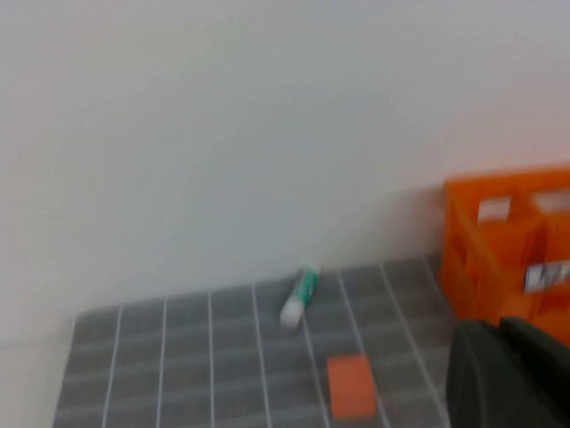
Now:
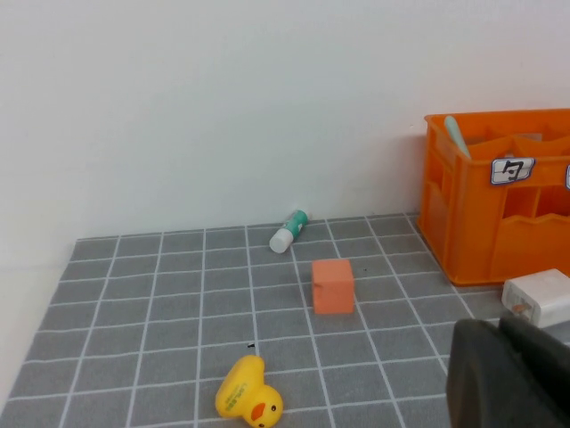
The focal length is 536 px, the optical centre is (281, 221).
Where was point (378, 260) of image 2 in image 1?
[397, 334]
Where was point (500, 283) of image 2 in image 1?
hidden
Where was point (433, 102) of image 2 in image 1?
[452, 152]
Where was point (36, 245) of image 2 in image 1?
[36, 320]
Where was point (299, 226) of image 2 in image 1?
[310, 290]
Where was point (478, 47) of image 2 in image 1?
[505, 94]
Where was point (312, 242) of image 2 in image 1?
[325, 306]
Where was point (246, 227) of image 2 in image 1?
[253, 287]
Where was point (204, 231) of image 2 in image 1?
[209, 294]
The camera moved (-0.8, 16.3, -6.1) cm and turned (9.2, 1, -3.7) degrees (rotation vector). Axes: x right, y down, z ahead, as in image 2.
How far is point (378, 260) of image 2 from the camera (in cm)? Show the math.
Same point in image 1: (397, 334)
Lens distortion: small
Without the rotation = (397, 334) rotated by (-9.2, -1, 3.7) degrees = (382, 435)
Shift in y = 435 − 260 = 175 px
Pixels from centre = 435 − 221 = 214 px
Depth = (focal length × move down − pixels from centre × move ahead) / shift = (536 × 16.3 − 214 × (-6.1)) / 175 = (8736.8 − (-1305.4)) / 175 = 10042.2 / 175 = 57.4 cm
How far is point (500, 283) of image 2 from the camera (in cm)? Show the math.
Same point in image 1: hidden, so can't triangulate
Estimated depth ≈ 53.0 cm
